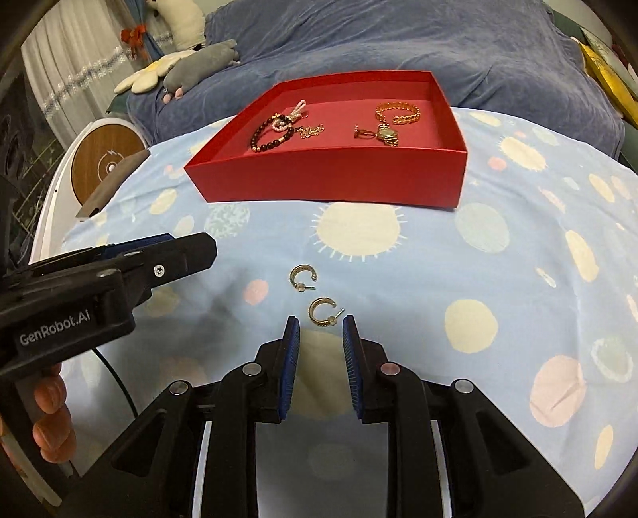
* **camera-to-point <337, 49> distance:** 0.662 m
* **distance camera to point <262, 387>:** 0.073 m
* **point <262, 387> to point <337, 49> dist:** 1.015 m
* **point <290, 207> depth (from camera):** 0.202 m
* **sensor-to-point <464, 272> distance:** 0.138 m
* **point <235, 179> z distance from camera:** 0.200 m
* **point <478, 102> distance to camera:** 0.509 m
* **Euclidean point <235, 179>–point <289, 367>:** 0.170 m
